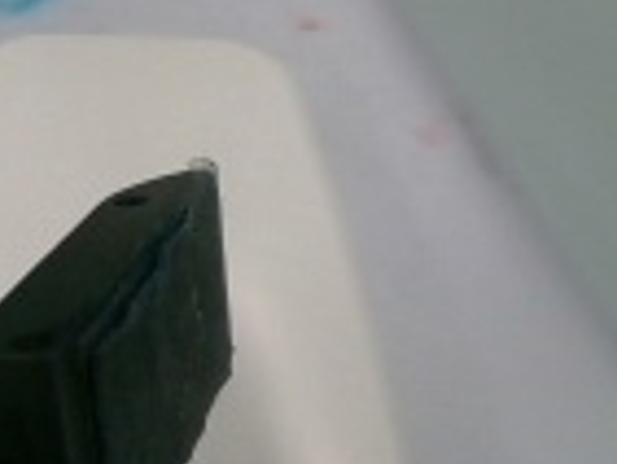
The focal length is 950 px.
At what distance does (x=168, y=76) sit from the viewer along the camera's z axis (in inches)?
8.72

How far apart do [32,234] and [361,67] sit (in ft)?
0.32

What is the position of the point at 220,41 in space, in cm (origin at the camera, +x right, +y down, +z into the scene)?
(-2.0, -4.7, 23.9)

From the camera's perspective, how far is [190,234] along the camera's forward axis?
88 mm

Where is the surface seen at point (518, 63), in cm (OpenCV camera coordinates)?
(5.3, -4.2, 23.2)

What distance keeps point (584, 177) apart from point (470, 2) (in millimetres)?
57

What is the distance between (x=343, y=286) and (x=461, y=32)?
8.6 cm

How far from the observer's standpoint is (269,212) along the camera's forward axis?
0.666 ft

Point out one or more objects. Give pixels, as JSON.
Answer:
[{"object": "mouse", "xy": [199, 383]}]

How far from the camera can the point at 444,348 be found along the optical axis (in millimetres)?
205

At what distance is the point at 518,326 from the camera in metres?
0.21

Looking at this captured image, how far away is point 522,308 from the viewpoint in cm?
21.5

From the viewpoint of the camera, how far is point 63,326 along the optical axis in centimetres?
7.0

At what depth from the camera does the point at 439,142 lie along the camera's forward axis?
0.784 ft
